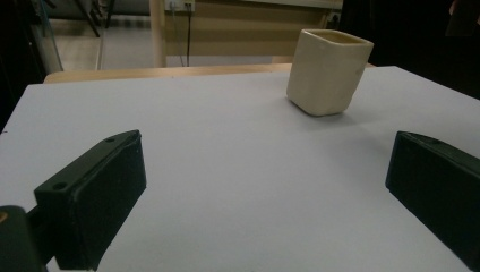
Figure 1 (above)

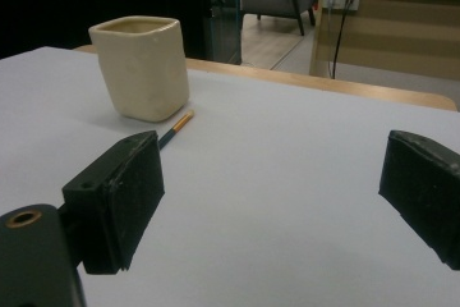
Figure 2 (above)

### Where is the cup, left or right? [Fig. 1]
right

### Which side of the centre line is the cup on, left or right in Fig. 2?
left

